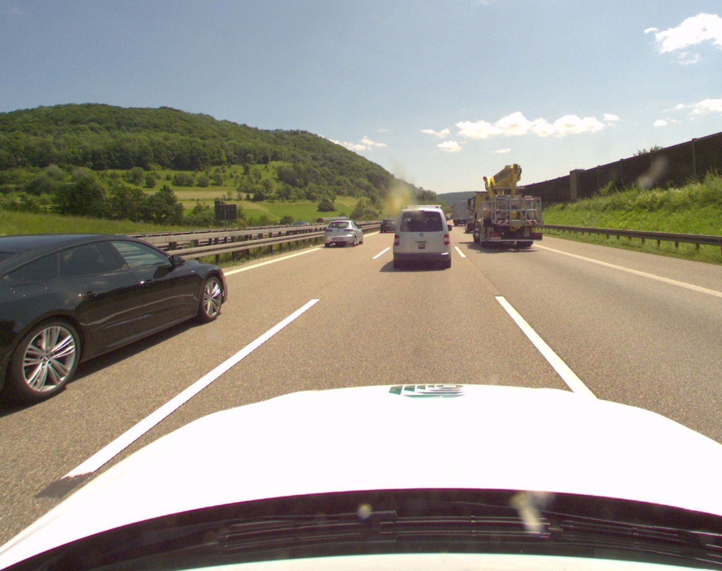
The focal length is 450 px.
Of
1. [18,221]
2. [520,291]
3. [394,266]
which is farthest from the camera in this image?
[18,221]

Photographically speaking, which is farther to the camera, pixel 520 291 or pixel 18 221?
pixel 18 221

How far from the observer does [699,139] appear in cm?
2330

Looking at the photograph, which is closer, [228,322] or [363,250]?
[228,322]

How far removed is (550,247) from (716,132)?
12.8 m

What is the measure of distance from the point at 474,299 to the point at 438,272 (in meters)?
4.28

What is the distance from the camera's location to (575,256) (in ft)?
50.9

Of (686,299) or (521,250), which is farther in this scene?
(521,250)

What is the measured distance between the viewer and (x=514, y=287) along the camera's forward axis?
30.5 ft

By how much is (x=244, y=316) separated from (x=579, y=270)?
8.54 m

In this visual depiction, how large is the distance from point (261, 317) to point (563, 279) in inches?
263

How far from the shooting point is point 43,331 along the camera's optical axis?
14.7ft

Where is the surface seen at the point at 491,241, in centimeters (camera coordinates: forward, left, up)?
(2093, -625, 201)

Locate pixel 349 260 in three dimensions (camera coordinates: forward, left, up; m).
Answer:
(16.46, 0.33, 0.90)

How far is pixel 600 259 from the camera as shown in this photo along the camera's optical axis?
1416cm

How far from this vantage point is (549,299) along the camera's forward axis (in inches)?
308

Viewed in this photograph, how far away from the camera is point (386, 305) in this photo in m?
7.94

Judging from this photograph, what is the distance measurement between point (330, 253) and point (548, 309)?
14.1 meters

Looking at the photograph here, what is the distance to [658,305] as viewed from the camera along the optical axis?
693 cm

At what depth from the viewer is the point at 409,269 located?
43.5 ft

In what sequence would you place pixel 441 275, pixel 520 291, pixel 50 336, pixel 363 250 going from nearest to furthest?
pixel 50 336 → pixel 520 291 → pixel 441 275 → pixel 363 250

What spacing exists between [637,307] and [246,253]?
15350 millimetres

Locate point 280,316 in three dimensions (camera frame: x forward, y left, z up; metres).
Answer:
(7.71, 1.25, -0.45)
